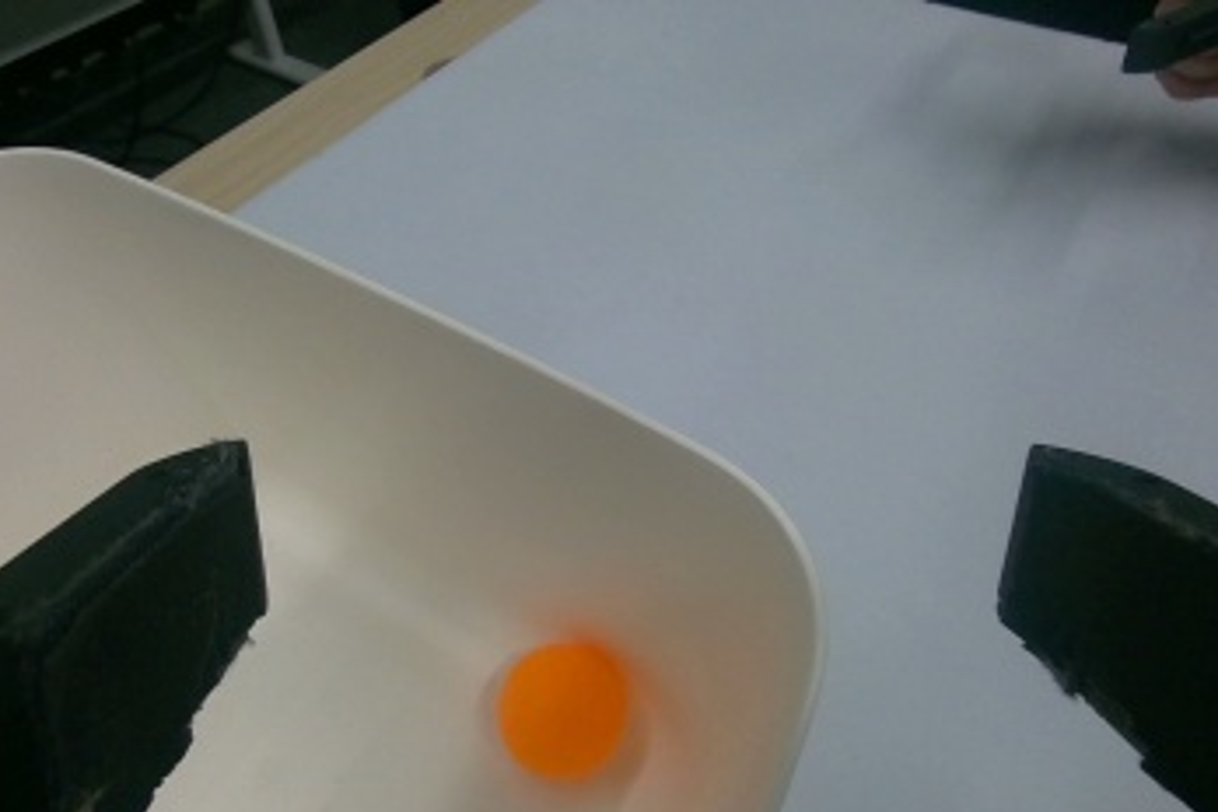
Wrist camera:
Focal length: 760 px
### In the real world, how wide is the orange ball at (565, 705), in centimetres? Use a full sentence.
The orange ball at (565, 705) is roughly 4.1 centimetres across.

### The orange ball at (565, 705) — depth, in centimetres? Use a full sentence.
From the viewpoint of this photo, the orange ball at (565, 705) is 23.5 centimetres away.

